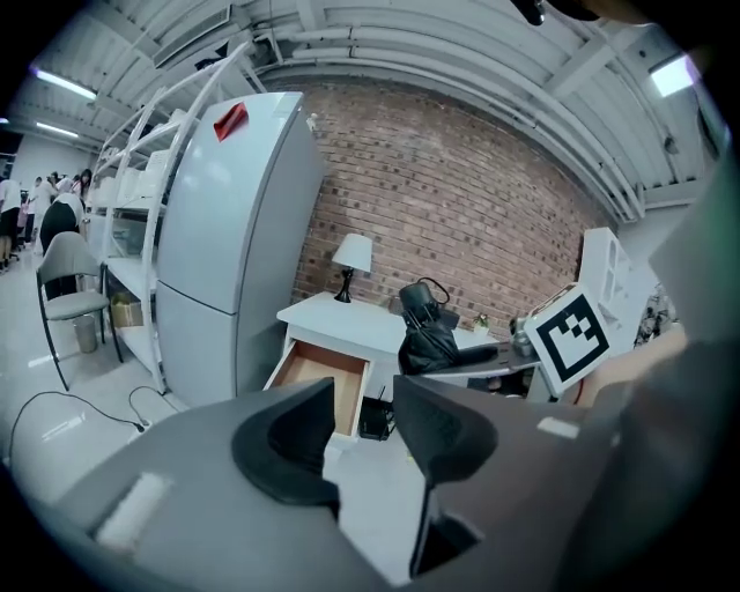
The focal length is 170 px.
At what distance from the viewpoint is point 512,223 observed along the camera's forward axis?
1025 mm

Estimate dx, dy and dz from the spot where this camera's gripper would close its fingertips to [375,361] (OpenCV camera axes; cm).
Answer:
(1.6, 18.3, 46.9)

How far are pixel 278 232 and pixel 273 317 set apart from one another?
1.473 ft

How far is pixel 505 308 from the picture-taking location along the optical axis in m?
1.10

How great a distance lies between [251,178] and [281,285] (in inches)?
21.50

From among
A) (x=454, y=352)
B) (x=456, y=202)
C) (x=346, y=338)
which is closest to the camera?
(x=454, y=352)

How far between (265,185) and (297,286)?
0.71m

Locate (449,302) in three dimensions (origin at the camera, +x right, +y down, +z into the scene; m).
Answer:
(0.539, 0.063, 1.100)

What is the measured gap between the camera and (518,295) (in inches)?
42.84

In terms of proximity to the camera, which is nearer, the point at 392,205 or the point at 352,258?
the point at 352,258

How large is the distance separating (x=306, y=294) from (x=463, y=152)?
1.51 metres

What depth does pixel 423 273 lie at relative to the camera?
3.548ft

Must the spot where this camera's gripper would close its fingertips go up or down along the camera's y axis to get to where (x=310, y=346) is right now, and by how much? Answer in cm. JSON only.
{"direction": "down", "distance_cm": 16.0}

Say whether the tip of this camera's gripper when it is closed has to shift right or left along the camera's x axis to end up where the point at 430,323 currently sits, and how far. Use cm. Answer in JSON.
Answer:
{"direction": "right", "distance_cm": 6.4}

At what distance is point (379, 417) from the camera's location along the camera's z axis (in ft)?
3.31

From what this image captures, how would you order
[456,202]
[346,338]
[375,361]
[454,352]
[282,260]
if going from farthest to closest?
[456,202]
[282,260]
[375,361]
[346,338]
[454,352]

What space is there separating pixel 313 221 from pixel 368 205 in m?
0.36

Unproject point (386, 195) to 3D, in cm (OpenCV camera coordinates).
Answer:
(11.7, -62.0, 102.6)

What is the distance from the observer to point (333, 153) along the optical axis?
991mm

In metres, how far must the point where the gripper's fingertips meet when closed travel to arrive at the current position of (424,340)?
0.09

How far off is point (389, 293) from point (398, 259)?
22.0 cm

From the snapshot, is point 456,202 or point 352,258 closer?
point 352,258

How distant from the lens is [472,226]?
3.403 feet

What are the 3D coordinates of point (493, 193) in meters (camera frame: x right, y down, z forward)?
(0.901, -0.719, 1.003)

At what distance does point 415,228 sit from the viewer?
1048 mm

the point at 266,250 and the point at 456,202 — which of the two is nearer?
the point at 266,250

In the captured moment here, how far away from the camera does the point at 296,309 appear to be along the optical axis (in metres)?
0.61
